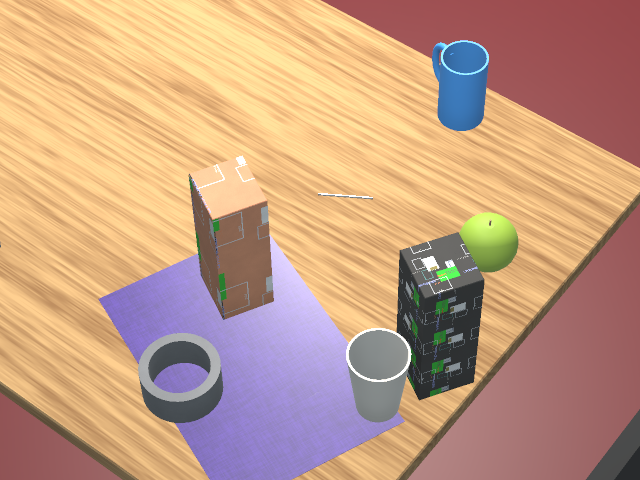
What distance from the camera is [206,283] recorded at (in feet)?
6.877

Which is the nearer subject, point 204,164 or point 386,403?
point 386,403

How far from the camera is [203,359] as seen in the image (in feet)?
6.588

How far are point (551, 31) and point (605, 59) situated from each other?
13.3 centimetres

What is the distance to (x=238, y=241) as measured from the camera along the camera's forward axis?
196.4cm

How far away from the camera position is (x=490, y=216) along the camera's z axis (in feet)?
6.832

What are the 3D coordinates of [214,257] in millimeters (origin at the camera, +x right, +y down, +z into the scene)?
(-129, 21, 1982)

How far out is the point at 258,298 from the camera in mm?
2069

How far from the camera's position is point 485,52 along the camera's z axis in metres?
2.205

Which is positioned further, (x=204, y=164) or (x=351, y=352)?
(x=204, y=164)

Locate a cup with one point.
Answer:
[378,363]

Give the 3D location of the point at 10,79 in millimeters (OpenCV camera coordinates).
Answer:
(-446, -231, 2343)

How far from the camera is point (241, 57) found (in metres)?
2.363

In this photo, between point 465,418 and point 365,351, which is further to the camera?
point 465,418

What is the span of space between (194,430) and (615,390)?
1113 millimetres

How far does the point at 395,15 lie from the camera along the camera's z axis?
345.0 cm

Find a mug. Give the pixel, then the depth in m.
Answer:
[461,83], 2.193 m

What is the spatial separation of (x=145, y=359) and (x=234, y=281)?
14.8cm

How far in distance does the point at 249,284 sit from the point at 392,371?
21.5 cm
